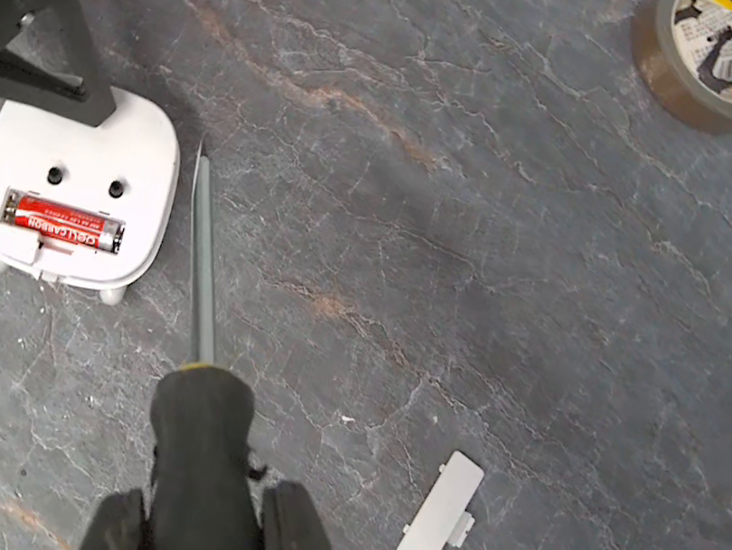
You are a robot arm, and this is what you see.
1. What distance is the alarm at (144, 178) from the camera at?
about 27.3 cm
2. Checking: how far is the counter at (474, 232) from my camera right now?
about 37.7 cm
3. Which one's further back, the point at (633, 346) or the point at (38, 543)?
the point at (633, 346)
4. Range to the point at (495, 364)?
about 37.1 cm
